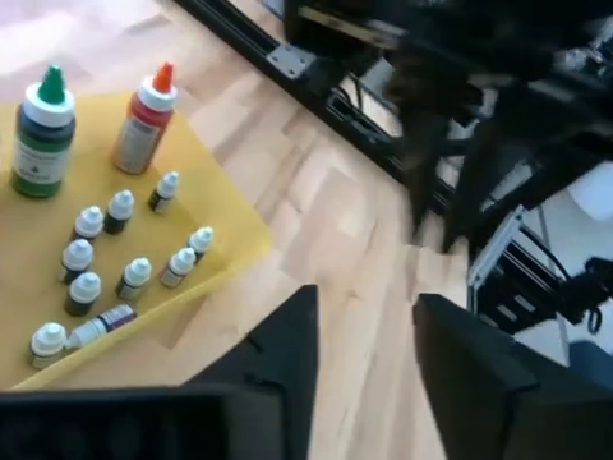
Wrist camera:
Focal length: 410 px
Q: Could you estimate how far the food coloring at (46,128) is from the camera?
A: I'd estimate 29.1 cm.
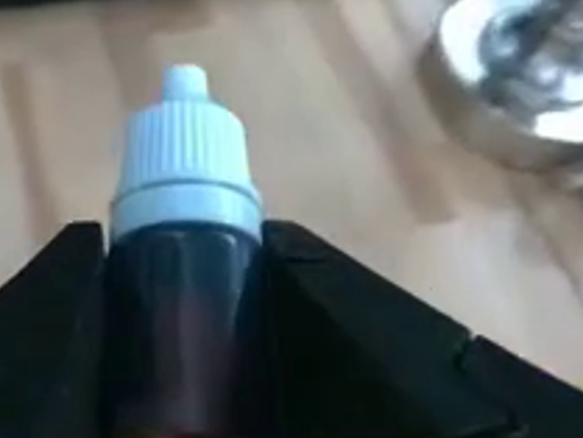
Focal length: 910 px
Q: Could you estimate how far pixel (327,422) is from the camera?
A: I'd estimate 9.2 cm.
